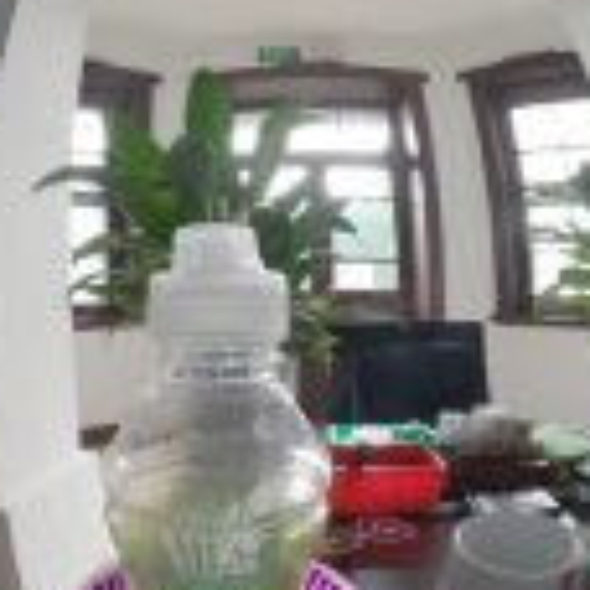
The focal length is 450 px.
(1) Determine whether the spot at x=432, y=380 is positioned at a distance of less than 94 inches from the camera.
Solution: Yes
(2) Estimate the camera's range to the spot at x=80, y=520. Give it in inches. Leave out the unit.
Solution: 48.6
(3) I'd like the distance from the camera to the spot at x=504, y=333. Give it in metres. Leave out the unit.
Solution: 3.423
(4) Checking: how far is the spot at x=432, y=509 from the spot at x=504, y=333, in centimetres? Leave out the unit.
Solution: 338.8
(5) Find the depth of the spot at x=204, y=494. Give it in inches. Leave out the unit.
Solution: 3.1
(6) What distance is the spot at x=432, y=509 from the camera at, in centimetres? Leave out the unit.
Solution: 42.6
